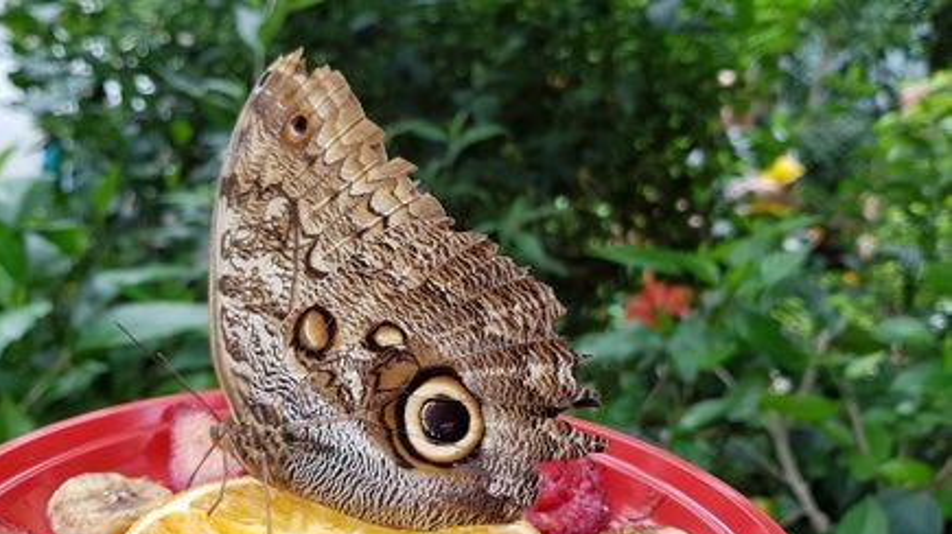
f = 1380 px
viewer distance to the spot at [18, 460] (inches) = 10
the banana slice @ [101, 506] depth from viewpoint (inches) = 10
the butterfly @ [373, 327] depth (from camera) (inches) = 10
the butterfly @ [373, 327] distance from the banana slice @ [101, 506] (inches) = 2
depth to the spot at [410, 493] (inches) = 10
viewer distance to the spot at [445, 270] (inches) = 9
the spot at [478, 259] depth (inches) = 9
